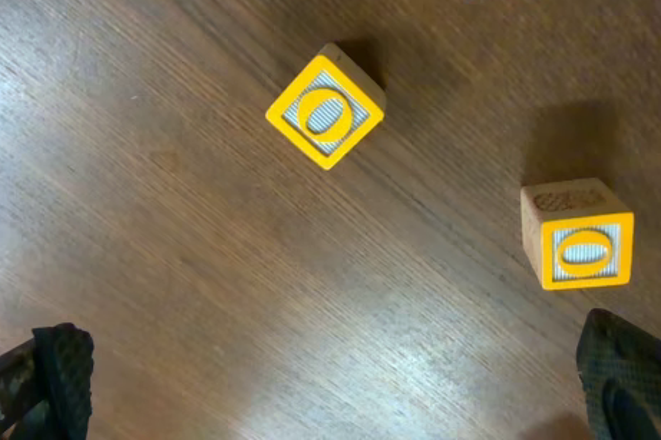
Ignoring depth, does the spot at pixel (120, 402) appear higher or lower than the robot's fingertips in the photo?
lower
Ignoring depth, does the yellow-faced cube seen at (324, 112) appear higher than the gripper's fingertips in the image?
yes
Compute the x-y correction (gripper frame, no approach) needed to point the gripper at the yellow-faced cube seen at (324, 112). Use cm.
right 0.2, up 2.4
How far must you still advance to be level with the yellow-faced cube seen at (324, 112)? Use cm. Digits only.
8.3
